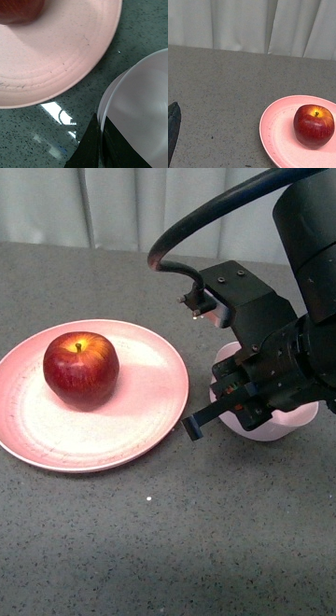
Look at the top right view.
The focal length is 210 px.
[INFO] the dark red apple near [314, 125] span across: 0.074 m.
